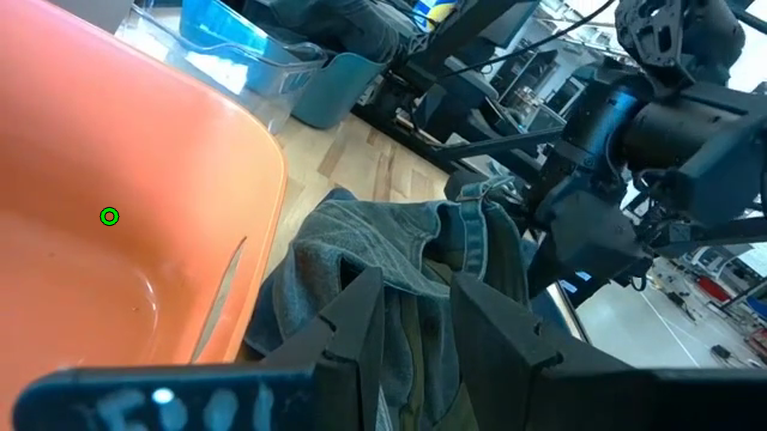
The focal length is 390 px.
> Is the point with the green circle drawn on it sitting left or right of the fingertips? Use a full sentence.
Relative to the end effector, the point with the green circle drawn on it falls on the left.
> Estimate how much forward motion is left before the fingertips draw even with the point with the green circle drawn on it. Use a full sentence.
The forward distance from the fingertips along the tool axis to the point with the green circle drawn on it is 10.8 cm.
